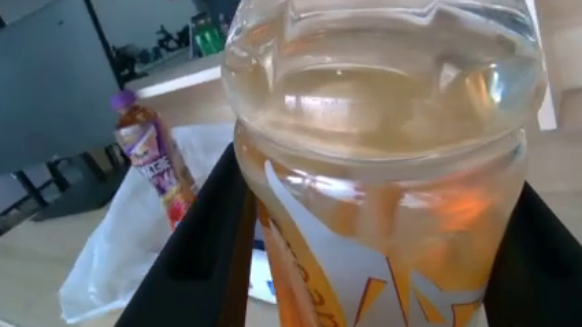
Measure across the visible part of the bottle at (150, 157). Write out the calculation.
Physical size ≈ 6.0 cm
Opposite edges: (135, 167), (174, 142)
Size in pixels = sqrt((174 - 135)^2 + (167 - 142)^2) = 46 px
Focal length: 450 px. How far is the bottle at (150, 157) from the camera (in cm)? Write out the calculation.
Distance from the camera = focal length * physical size / size in pixels = 450 * 6.0 / 46 = 58.7 cm
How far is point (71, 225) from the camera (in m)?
0.94
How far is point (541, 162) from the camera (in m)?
0.47
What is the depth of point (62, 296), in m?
0.59
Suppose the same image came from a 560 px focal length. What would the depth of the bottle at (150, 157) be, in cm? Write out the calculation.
Distance from the camera = focal length * physical size / size in pixels = 560 * 6.0 / 46 = 73.0 cm
